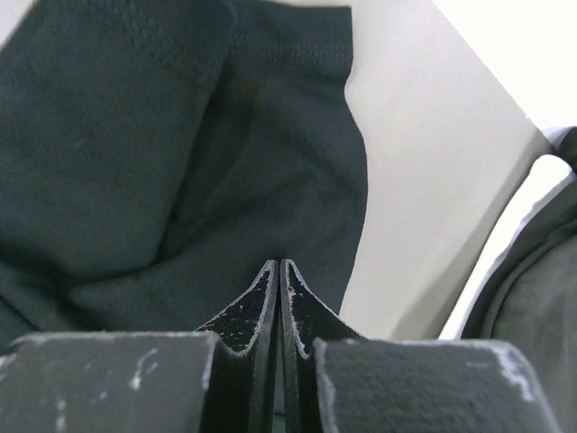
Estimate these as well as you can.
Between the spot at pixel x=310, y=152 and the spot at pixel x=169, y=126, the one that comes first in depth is the spot at pixel x=169, y=126.
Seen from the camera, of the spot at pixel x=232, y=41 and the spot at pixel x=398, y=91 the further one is the spot at pixel x=398, y=91.
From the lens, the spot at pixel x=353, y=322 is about 18.9 cm away.
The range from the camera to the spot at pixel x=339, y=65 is 15.1 cm.
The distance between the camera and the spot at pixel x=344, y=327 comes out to 8.1 cm.
